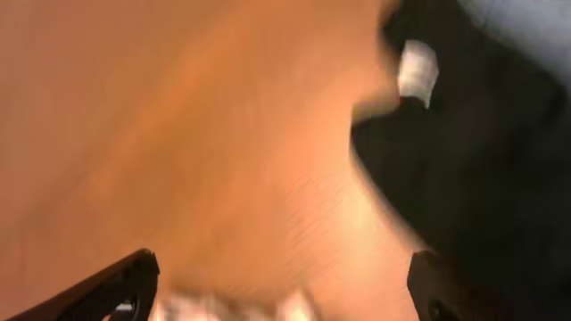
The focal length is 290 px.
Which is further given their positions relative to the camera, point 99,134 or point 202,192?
point 99,134

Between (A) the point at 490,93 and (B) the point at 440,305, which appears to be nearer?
(B) the point at 440,305

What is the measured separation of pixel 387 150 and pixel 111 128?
47.0 cm

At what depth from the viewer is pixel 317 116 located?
35.1 centimetres

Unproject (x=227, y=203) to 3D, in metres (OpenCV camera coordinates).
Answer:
(-0.077, 0.062, 0.401)

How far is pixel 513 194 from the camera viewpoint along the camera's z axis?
0.250m

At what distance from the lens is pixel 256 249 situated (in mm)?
378

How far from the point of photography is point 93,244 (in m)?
0.526

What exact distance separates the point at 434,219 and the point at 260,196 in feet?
0.663

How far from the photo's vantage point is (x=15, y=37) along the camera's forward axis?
21.59 inches

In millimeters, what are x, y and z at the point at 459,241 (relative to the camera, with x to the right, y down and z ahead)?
(163, 76, 266)

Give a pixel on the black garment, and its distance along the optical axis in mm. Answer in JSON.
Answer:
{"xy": [483, 152], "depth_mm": 261}

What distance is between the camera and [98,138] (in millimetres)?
530

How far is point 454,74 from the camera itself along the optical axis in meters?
0.274

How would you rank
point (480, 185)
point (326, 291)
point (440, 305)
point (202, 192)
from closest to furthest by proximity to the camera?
point (440, 305)
point (480, 185)
point (326, 291)
point (202, 192)

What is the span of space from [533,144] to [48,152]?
74.8 centimetres

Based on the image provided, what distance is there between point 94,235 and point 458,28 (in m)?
0.630

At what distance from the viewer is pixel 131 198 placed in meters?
0.486
